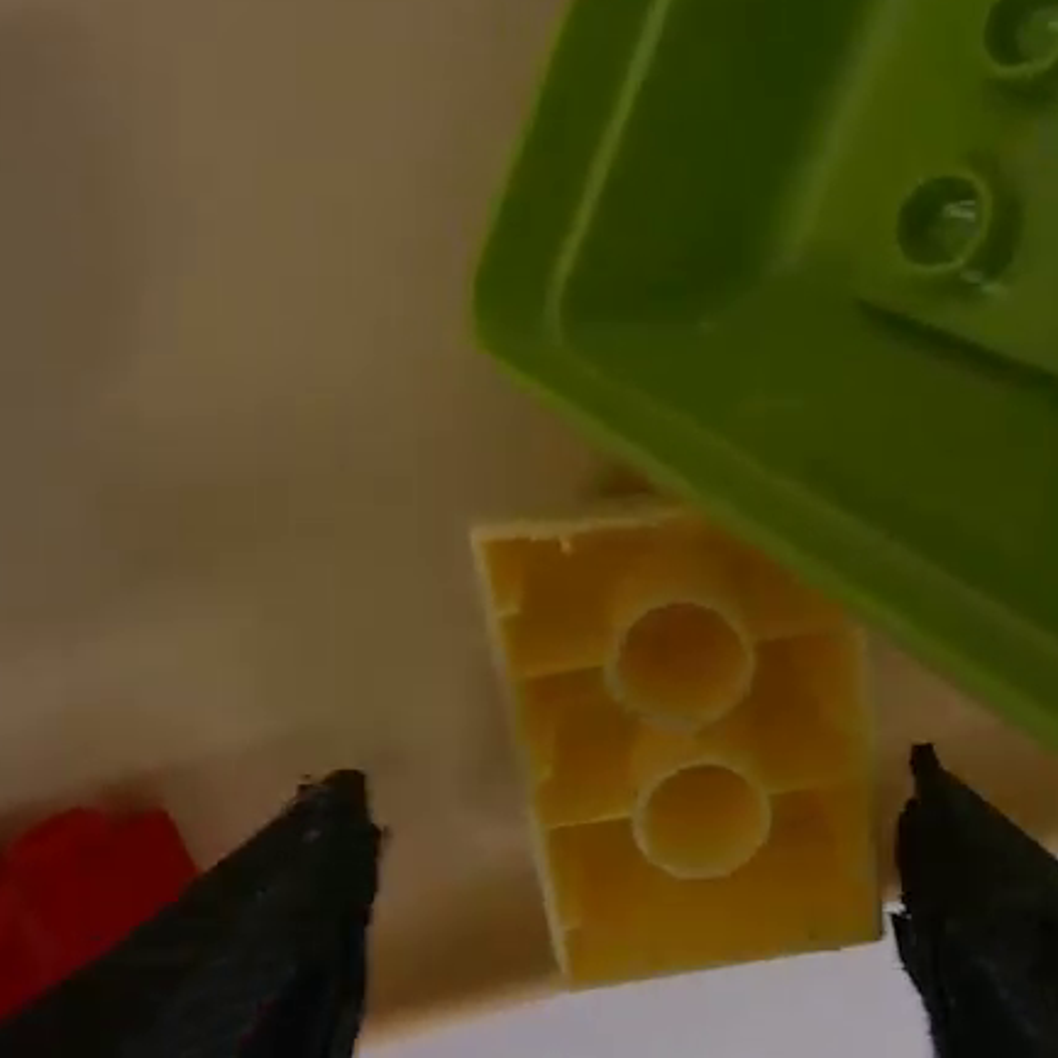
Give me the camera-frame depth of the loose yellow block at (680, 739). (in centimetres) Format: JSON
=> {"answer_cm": 8.9}
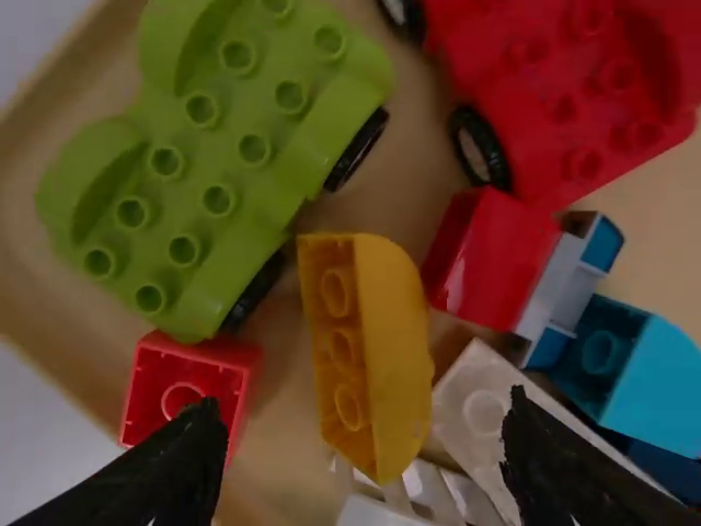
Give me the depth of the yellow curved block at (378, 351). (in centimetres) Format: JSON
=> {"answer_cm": 10.2}
